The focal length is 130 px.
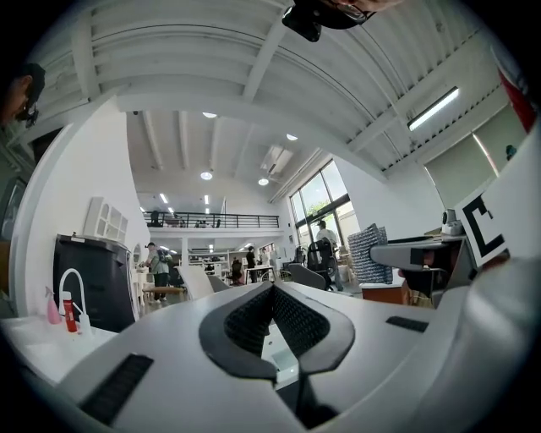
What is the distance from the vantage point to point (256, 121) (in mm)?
1190

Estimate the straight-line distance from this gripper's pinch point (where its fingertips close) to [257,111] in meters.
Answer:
1.51

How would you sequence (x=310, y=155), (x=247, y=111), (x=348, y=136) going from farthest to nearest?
(x=310, y=155)
(x=348, y=136)
(x=247, y=111)

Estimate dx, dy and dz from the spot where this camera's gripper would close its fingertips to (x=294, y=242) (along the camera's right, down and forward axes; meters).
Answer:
(1.159, 1.070, 5.732)

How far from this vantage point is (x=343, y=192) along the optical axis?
3.92m

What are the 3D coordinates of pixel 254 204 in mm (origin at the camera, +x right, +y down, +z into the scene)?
(-736, -704, 6321)

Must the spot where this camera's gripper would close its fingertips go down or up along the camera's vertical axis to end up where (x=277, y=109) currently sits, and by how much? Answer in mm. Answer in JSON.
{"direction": "up", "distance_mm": 1271}

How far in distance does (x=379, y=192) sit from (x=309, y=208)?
281.0 centimetres

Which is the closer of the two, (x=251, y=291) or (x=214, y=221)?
(x=251, y=291)

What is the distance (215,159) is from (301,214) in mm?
4333

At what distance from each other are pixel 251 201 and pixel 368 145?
5.21 metres

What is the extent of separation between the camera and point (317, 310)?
6.0 centimetres

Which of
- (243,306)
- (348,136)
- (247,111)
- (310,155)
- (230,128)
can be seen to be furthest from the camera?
(310,155)

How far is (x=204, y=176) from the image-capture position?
485.5 cm

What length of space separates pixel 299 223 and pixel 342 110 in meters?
4.86

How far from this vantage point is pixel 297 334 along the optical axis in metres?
0.07

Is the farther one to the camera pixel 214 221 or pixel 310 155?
pixel 214 221

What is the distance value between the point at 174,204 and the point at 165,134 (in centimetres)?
284.8

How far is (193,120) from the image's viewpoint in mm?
3002

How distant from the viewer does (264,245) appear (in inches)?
264.38

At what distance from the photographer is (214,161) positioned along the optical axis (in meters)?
4.66

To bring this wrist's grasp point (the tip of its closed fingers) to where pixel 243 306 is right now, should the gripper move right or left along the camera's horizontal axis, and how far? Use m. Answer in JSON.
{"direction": "left", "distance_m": 0.024}

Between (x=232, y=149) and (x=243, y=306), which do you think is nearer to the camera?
(x=243, y=306)

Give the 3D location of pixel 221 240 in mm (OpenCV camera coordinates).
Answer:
(-2174, 1002, 5479)

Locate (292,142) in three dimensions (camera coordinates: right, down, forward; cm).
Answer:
(84.9, -276.6, 421.8)

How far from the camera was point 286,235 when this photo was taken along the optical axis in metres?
6.21

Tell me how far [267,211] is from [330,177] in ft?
11.33
